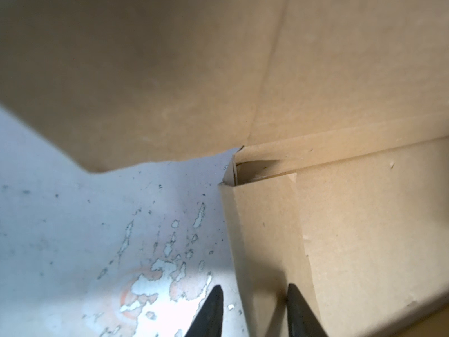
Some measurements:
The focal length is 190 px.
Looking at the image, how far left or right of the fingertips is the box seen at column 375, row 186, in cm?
Maybe 10.5 centimeters right.
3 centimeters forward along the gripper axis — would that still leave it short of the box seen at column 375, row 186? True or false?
true
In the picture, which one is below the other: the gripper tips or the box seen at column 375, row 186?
In the picture, the gripper tips are below the box seen at column 375, row 186.
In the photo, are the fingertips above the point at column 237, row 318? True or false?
True.
